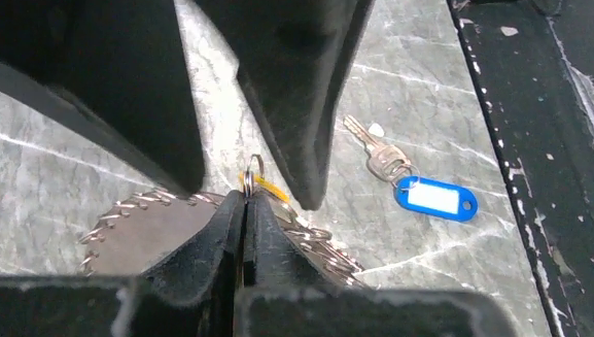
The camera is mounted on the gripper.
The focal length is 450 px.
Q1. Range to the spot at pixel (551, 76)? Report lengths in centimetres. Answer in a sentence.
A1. Along the camera's viewing axis, the spot at pixel (551, 76) is 31.4 cm out.

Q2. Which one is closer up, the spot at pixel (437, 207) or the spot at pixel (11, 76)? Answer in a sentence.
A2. The spot at pixel (437, 207) and the spot at pixel (11, 76) differ in depth, and the closer of them is the spot at pixel (11, 76).

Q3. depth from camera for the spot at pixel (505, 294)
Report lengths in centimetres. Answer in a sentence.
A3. The scene depth at the spot at pixel (505, 294) is 25.9 cm.

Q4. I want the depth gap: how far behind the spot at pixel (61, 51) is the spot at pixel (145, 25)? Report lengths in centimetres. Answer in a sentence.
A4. The depth of the spot at pixel (145, 25) exceeds that of the spot at pixel (61, 51) by 2.6 cm.

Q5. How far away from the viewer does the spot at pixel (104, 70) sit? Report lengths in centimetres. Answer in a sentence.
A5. The camera sees the spot at pixel (104, 70) at a depth of 9.4 cm.

